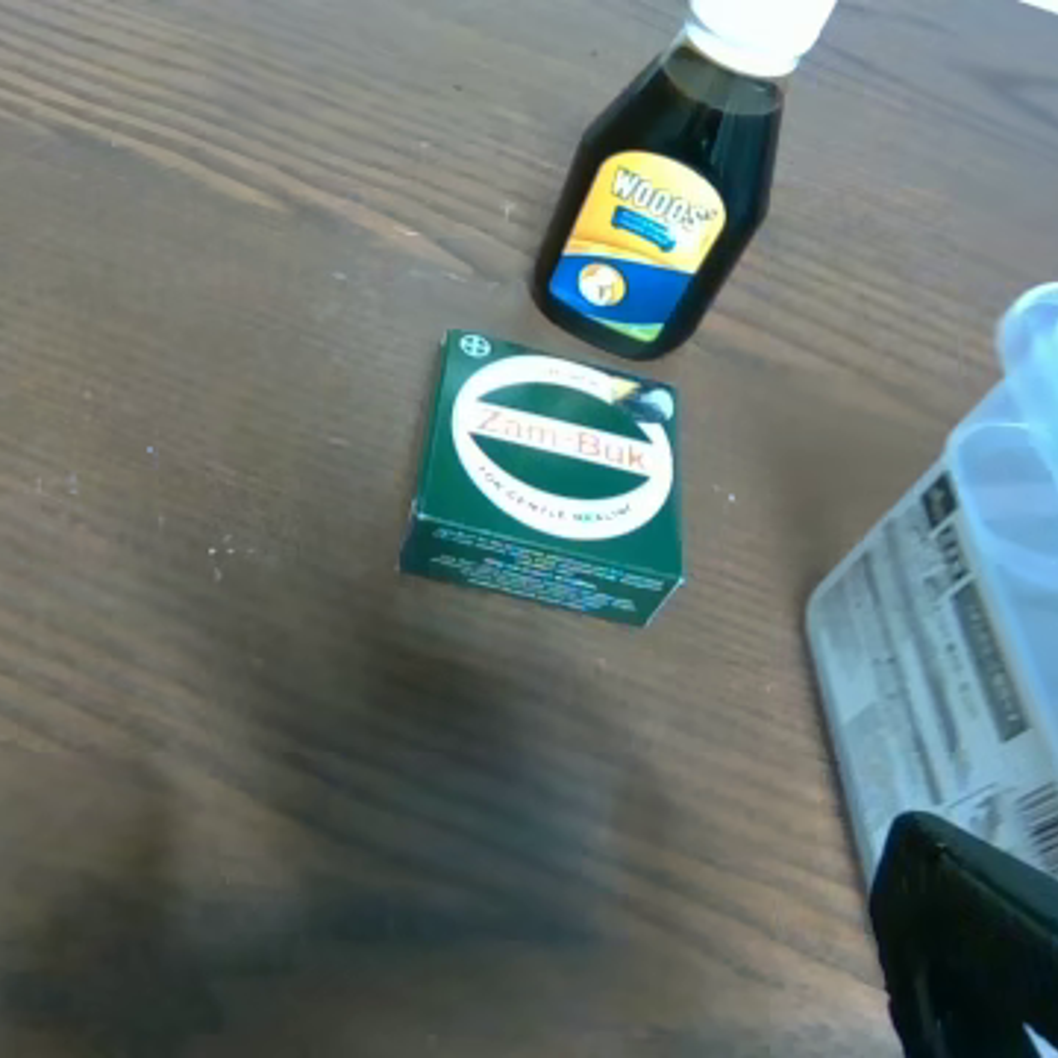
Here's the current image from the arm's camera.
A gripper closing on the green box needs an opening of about 6.4 centimeters.
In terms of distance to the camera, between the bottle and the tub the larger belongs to the bottle.
